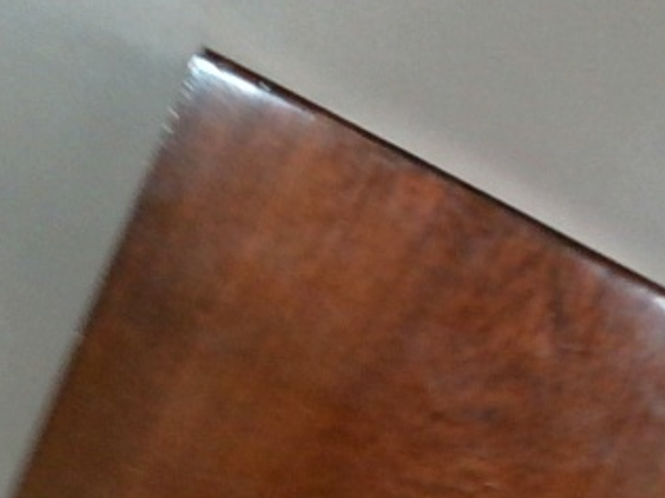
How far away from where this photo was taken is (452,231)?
29.4 centimetres

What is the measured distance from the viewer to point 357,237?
299 mm

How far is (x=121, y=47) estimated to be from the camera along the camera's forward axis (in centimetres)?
52.3

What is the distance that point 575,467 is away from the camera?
29.4 cm

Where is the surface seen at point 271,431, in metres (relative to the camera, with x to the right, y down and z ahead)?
(-0.023, 0.069, 0.309)

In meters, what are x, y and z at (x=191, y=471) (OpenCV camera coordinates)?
(-0.053, 0.085, 0.314)

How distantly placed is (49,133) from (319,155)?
0.287 meters

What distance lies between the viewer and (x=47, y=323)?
543 mm

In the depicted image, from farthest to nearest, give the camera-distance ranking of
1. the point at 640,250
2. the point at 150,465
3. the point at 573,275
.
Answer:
1. the point at 640,250
2. the point at 150,465
3. the point at 573,275

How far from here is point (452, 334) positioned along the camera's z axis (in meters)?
0.297

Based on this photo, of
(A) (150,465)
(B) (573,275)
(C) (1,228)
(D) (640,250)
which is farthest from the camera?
(C) (1,228)

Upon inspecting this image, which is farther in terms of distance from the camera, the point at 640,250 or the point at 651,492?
the point at 640,250

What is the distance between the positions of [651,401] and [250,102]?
7.12 inches

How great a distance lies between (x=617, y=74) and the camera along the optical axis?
482mm

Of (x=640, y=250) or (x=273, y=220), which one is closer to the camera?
(x=273, y=220)

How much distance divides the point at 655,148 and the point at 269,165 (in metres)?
0.283

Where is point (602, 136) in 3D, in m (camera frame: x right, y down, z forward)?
(0.162, -0.068, 0.486)

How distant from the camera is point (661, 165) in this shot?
482 millimetres

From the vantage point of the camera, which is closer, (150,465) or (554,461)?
(554,461)

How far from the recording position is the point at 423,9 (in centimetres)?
49.6

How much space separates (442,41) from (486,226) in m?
0.233

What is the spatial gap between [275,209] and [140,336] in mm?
69
